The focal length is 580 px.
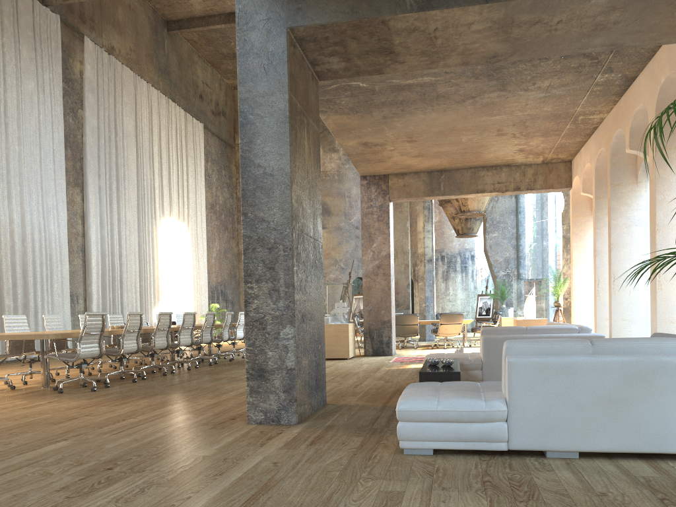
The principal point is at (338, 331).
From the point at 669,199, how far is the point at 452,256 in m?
18.5

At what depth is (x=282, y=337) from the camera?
484cm

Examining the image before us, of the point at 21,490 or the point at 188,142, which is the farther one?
the point at 188,142

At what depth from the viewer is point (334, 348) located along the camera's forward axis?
11.7m

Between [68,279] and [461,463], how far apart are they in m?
14.0

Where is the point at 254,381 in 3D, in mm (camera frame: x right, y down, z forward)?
(-705, 416, 4901)

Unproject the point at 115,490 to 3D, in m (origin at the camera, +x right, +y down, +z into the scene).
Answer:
(-1.19, 0.85, 3.10)

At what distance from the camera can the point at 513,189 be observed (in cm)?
1177

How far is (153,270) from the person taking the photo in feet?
62.9

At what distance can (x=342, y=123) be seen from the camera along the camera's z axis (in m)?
8.92

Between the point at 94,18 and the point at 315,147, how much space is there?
14649 millimetres

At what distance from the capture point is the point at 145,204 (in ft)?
61.4

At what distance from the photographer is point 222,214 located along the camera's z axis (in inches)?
1005

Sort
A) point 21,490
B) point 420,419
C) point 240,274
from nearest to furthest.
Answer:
point 21,490 → point 420,419 → point 240,274

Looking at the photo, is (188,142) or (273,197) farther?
(188,142)

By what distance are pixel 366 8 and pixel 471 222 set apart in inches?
660

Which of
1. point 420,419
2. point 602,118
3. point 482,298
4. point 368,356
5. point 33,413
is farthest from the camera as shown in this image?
point 482,298

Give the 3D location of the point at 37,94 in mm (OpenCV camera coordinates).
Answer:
(-7232, -5705, 13953)

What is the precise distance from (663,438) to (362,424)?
219 cm

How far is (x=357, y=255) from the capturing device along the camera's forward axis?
26601 millimetres

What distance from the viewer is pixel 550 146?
1045cm

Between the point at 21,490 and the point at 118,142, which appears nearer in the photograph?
the point at 21,490

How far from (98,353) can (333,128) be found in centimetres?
490
